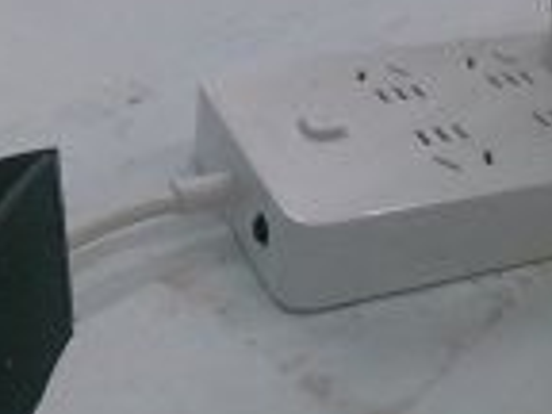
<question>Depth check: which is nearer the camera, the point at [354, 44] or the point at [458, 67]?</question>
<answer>the point at [458, 67]</answer>
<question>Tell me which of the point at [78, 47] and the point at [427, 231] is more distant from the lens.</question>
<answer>the point at [78, 47]</answer>
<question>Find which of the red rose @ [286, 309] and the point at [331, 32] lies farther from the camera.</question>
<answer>I can't spot any red rose.</answer>
